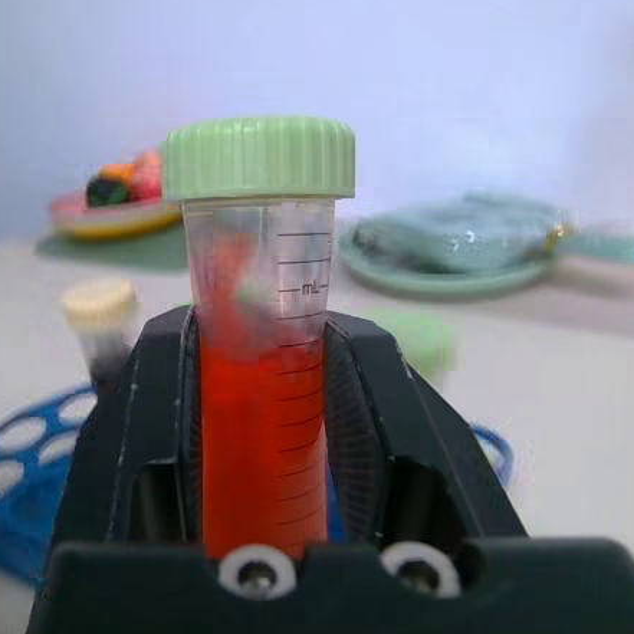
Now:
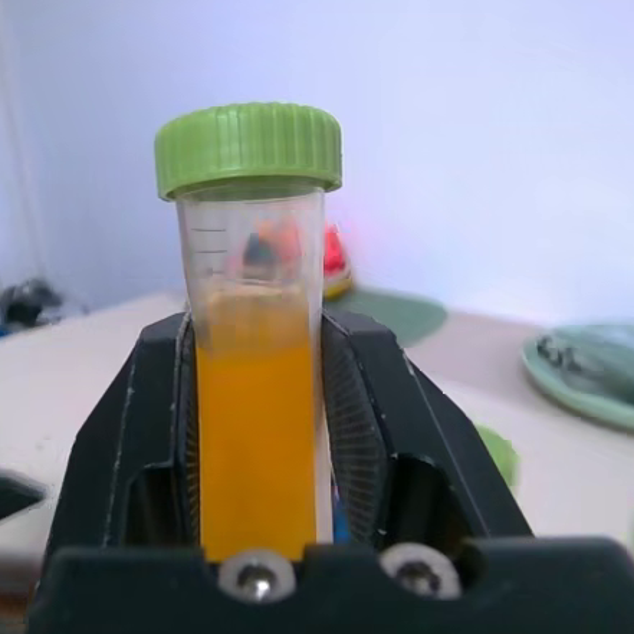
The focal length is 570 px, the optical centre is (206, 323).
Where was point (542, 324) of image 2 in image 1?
[362, 219]
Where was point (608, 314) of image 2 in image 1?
[411, 203]
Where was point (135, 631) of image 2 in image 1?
on the gripper
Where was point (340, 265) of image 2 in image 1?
hidden
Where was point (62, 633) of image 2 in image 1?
on the gripper
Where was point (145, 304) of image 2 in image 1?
out of view
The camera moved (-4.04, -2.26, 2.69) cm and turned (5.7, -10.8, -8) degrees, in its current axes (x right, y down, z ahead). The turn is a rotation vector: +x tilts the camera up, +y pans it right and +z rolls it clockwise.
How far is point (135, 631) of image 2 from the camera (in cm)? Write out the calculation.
Match in image 1: it moves with the camera, so can't triangulate
Estimated depth ≈ 5.2 cm
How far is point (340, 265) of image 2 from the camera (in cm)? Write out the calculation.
Match in image 1: hidden, so can't triangulate
Estimated depth ≈ 75.2 cm
